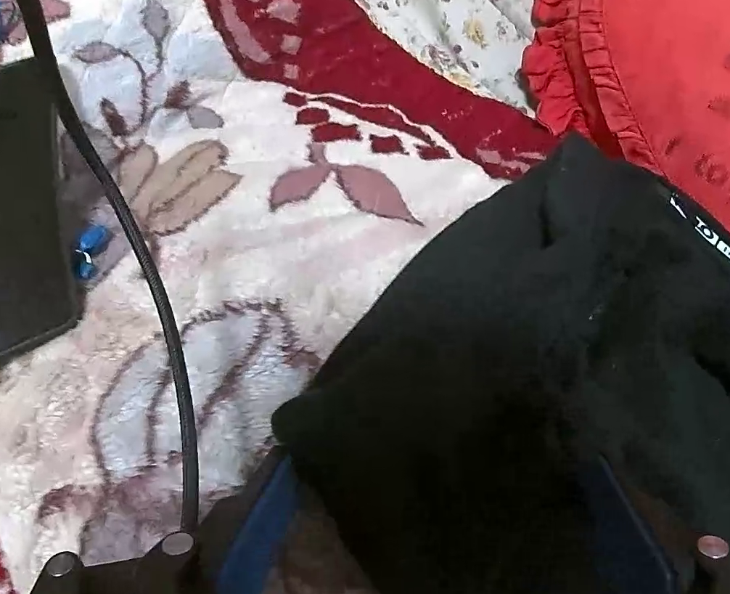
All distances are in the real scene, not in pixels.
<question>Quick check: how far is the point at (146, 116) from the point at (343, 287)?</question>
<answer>About 17.8 cm</answer>
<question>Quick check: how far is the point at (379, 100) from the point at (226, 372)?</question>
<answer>About 23.1 cm</answer>
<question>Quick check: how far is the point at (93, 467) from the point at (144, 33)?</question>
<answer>About 25.0 cm</answer>
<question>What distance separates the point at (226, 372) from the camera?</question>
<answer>About 14.9 cm</answer>
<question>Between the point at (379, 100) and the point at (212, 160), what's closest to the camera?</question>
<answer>The point at (212, 160)</answer>
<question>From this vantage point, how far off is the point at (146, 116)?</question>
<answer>About 23.8 cm</answer>
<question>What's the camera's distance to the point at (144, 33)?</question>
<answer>About 22.6 cm</answer>
